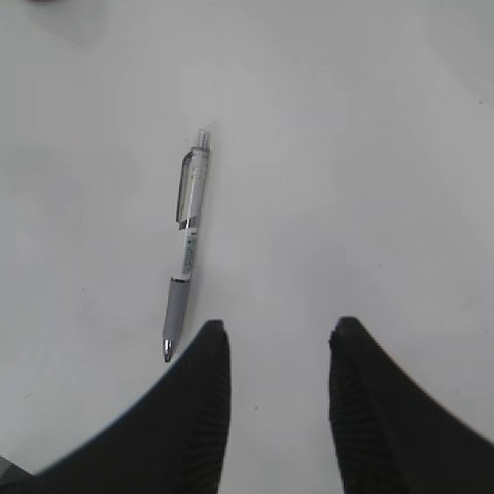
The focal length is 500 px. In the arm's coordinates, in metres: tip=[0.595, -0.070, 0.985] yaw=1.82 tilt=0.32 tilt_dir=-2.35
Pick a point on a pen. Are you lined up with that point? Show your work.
Pen: at (196, 162)
Spot straight below the gripper: (323, 220)
Offset right in the image ≈ -0.079 m
Offset up in the image ≈ 0.036 m
Image right, in the arm's axes = (cos(yaw), sin(yaw)) = (cos(1.82), sin(1.82)) = (-0.247, 0.969)
Image up, in the arm's axes = (-sin(yaw), cos(yaw)) = (-0.969, -0.247)
Move = offset right × image right + offset up × image up = -0.079 × (-0.247, 0.969) + 0.036 × (-0.969, -0.247) = (-0.015, -0.085) m
Goal = tip + move = (0.595, -0.070) + (-0.015, -0.085) = (0.580, -0.155) m
Length of the move = √((-0.015)² + (-0.085)²) = 0.086 m
Lined up (within 0.02 m)? 0.086 ≥ 0.02, so no
